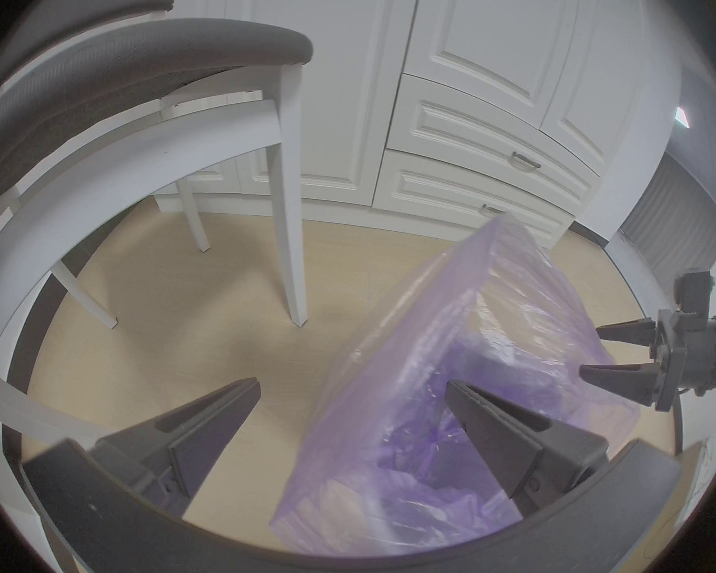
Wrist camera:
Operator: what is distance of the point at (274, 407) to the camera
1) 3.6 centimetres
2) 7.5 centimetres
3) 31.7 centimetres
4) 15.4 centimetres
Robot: 3
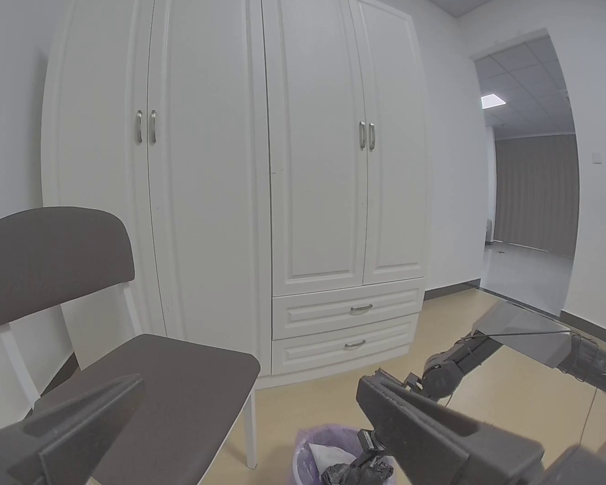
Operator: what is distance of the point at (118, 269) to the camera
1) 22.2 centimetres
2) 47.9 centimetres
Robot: 2
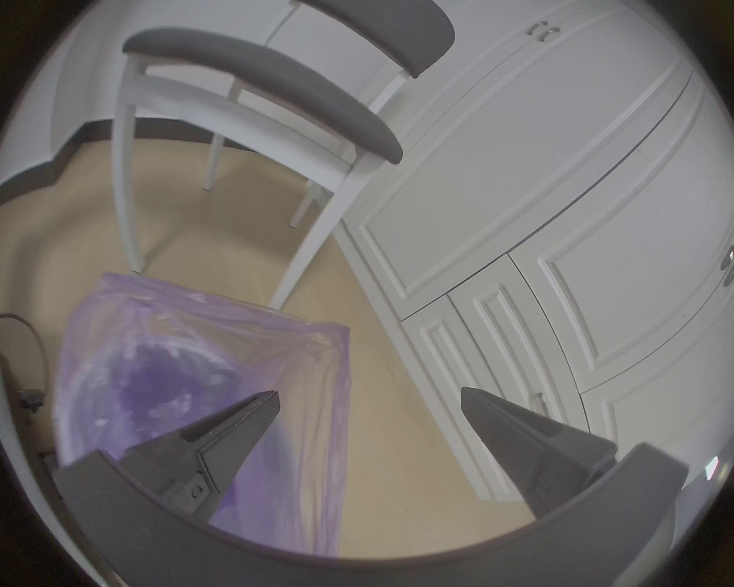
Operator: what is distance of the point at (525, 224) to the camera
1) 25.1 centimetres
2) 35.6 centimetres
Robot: 2
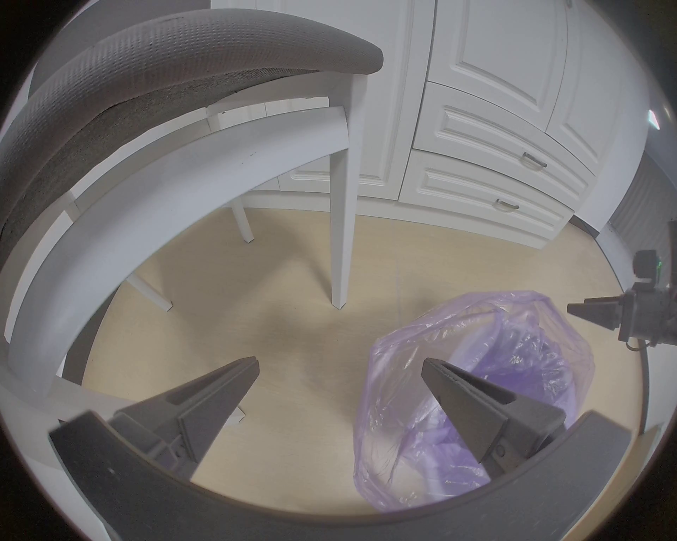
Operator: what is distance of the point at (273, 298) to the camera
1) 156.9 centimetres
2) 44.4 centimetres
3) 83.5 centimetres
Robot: 2
